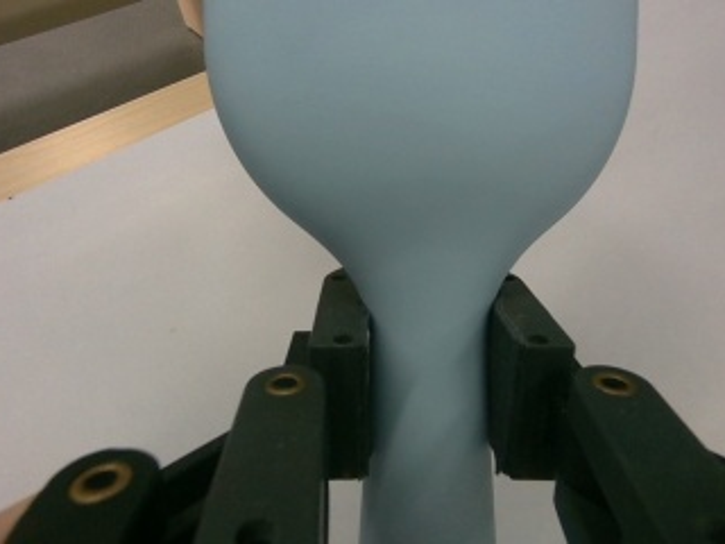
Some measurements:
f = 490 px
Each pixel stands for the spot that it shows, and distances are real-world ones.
measured distance the point at 497,51 to the point at 694,21: 44.3cm
nearer the camera, the point at 497,51 or the point at 7,164: the point at 497,51
the point at 526,495 distance from lens: 17.9cm
depth of the point at 116,422: 21.2cm
closer: the point at 243,327 or the point at 694,137: the point at 243,327
the point at 694,21 camera depth: 38.5cm
the point at 7,164 ↔ the point at 694,137 distance: 48.1cm
